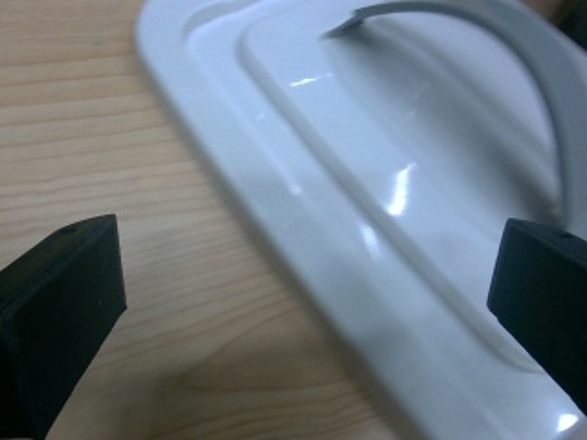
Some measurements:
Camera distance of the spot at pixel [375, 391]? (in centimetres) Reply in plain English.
The spot at pixel [375, 391] sits about 12.2cm away.
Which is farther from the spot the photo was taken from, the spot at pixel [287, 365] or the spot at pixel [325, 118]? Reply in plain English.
It's the spot at pixel [325, 118].
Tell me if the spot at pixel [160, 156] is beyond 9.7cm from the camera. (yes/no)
Yes.
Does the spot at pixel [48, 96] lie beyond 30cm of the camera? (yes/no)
No.
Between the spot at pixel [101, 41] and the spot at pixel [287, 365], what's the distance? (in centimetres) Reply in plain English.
About 15.2cm apart.
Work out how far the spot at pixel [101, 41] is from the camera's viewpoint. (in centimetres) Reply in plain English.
I'd say 16.4cm.
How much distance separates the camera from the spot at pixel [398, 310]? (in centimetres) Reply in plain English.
The camera is 13.0cm from the spot at pixel [398, 310].
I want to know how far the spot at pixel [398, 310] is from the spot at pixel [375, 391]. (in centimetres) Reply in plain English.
That's roughly 2.6cm.
